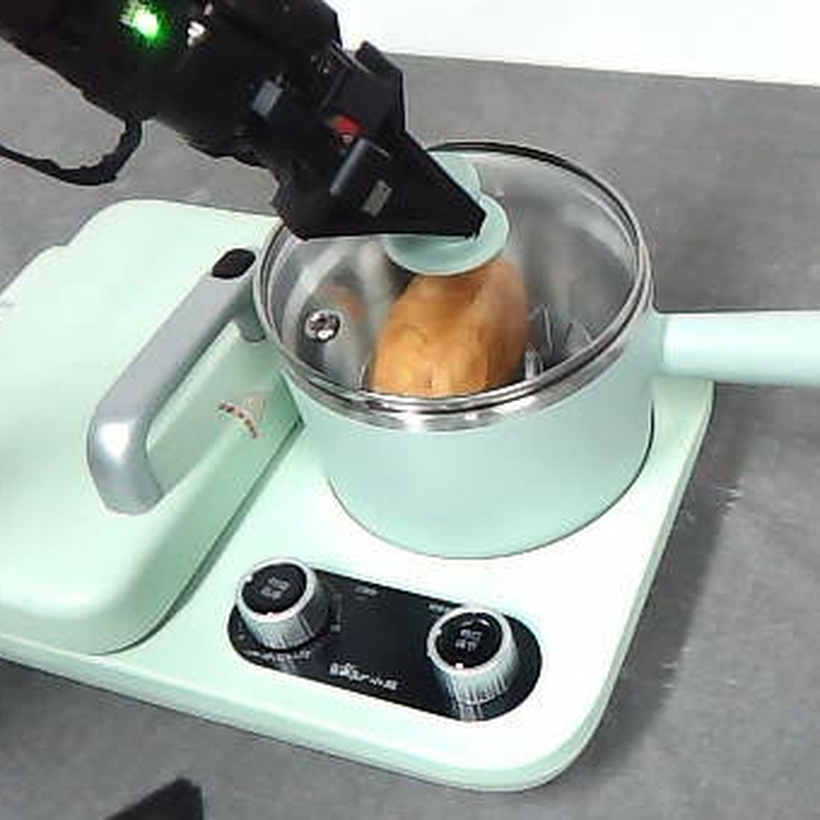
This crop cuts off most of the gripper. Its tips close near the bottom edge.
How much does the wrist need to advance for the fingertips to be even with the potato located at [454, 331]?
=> 32.8 centimeters.
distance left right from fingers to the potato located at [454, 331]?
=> 3.5 centimeters left.
